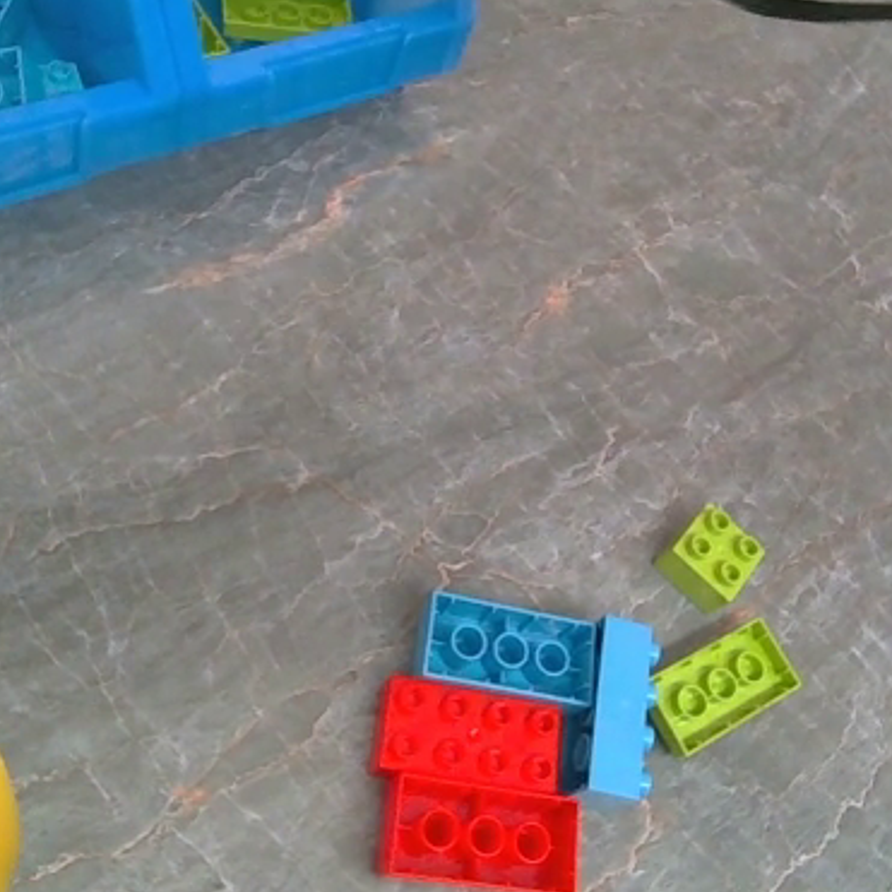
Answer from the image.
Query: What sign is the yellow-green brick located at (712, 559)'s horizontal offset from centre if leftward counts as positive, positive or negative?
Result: Negative
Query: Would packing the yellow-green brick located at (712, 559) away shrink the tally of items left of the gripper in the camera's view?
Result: No
